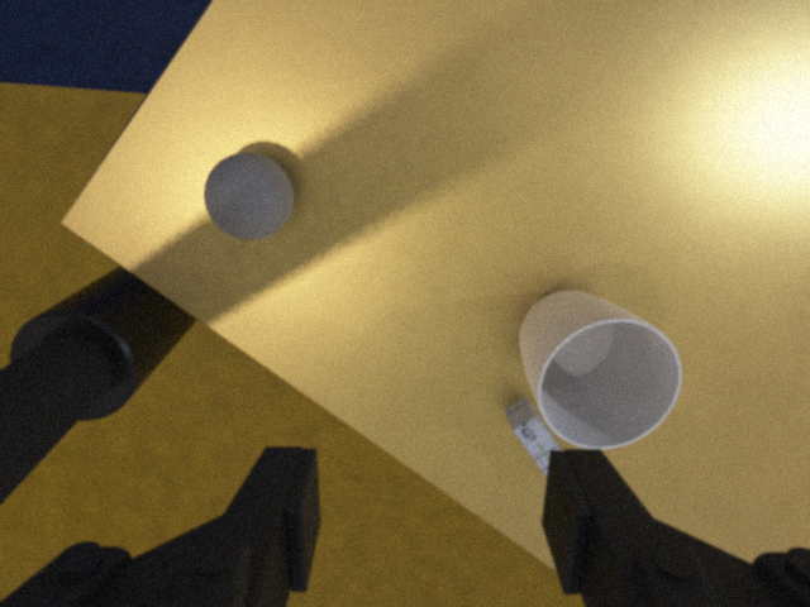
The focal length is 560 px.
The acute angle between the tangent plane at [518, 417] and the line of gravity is 1°.
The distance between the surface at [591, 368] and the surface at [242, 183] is 29.7 centimetres.
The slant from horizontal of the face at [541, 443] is 0°.
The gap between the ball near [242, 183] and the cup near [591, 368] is 18.6 centimetres.
